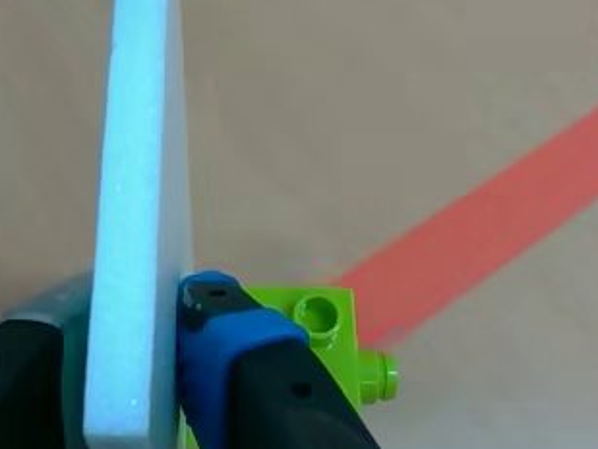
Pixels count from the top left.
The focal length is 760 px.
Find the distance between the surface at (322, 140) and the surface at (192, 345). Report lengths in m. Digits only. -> 0.112
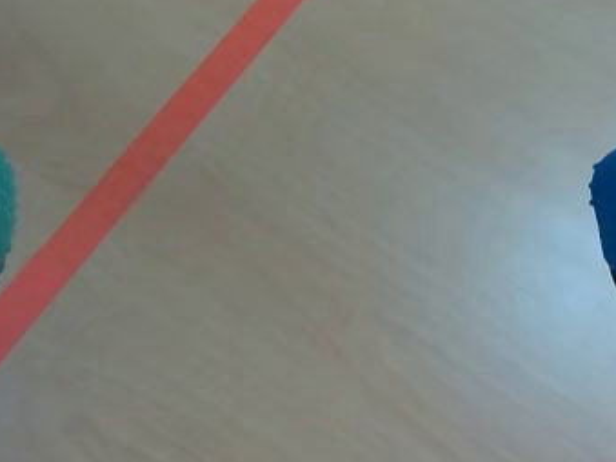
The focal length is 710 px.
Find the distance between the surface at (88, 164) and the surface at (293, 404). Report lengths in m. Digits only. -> 0.145
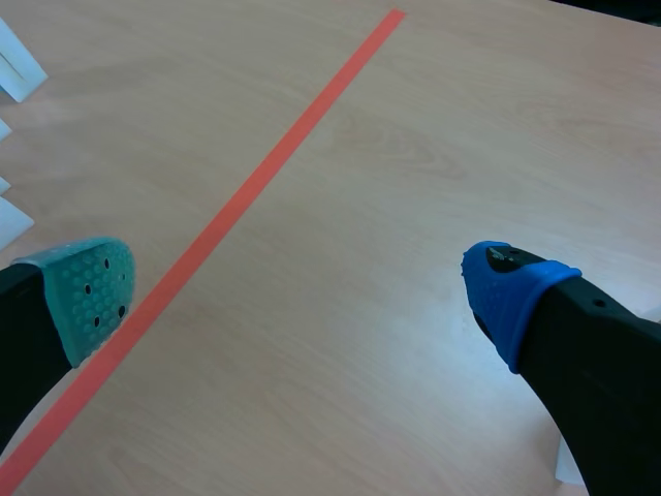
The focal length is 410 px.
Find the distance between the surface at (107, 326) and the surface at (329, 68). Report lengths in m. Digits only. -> 0.413
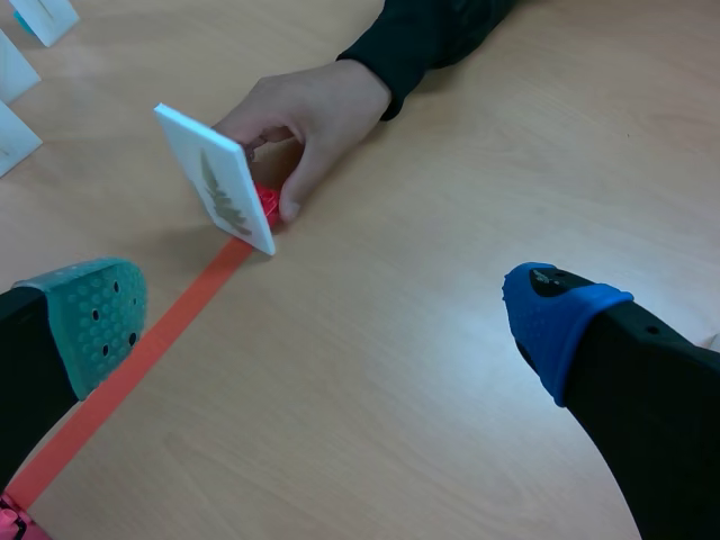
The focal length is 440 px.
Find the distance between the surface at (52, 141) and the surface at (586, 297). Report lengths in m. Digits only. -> 0.450
